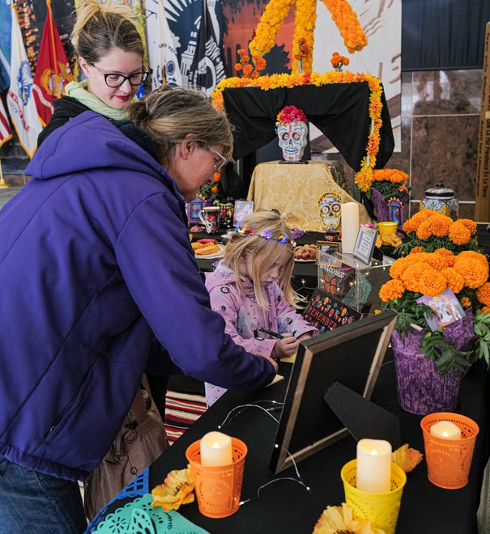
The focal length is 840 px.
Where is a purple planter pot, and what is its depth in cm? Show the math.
Location: (423, 373)
Edges: (410, 412), (466, 311)
Apparent span = √((466 - 410)² + (412 - 311)²) = 115 px
Real span ≈ 22.1 cm
Depth = focal length × real span / apparent span = 840 × 22.1 / 115 = 161.4 cm
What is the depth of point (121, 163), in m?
1.46
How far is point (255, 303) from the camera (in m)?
2.18
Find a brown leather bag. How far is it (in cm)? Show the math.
Location: (126, 452)
Edges: (87, 517), (154, 402)
Apparent span = √((154 - 87)² + (517 - 402)²) = 133 px
Real span ≈ 26.8 cm
Depth = focal length × real span / apparent span = 840 × 26.8 / 133 = 169.3 cm
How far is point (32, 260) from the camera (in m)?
1.44
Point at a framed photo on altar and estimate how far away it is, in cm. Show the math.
Location: (317, 377)
Edges: (272, 469), (389, 311)
Apparent span = √((389 - 272)² + (469 - 311)²) = 197 px
Real span ≈ 33.5 cm
Depth = focal length × real span / apparent span = 840 × 33.5 / 197 = 142.8 cm
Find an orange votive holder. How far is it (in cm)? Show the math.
Location: (218, 481)
Edges: (217, 517), (232, 438)
Apparent span = √((232 - 217)² + (517 - 438)²) = 80 px
Real span ≈ 12.8 cm
Depth = focal length × real span / apparent span = 840 × 12.8 / 80 = 134.4 cm
